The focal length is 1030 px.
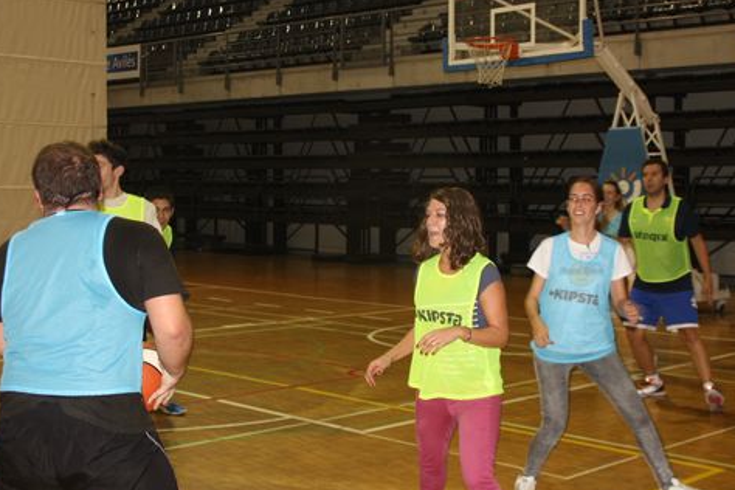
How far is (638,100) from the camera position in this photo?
14.7 meters

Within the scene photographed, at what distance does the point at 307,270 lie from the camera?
21.0 metres

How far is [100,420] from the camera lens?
2899 mm

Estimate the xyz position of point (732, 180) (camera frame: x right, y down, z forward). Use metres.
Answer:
(6.49, -1.14, 18.17)

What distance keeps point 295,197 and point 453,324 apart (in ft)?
65.8

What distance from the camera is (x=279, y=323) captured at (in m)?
12.8

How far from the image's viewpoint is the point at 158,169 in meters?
27.6

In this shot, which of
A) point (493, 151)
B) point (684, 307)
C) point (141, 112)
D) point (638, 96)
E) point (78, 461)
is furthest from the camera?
point (141, 112)

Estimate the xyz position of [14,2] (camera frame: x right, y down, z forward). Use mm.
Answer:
(-6216, -4279, 18447)

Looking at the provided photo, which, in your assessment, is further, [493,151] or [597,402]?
[493,151]

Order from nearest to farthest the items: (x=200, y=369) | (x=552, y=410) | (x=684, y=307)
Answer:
(x=552, y=410)
(x=684, y=307)
(x=200, y=369)

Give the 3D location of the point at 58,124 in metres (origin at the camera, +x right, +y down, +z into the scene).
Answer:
(-5.62, -2.19, 19.00)

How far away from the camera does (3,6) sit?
723 inches

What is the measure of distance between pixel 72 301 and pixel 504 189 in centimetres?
1753

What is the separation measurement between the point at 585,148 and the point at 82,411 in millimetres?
18073

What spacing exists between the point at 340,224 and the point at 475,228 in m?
18.7

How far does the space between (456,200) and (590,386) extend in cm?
497

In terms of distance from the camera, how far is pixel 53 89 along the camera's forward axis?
18923 mm

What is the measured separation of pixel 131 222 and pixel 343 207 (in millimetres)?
20153

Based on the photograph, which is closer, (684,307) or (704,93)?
(684,307)

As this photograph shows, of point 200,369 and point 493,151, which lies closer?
point 200,369

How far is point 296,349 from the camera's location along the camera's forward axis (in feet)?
35.0

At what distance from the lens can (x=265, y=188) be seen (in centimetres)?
2458
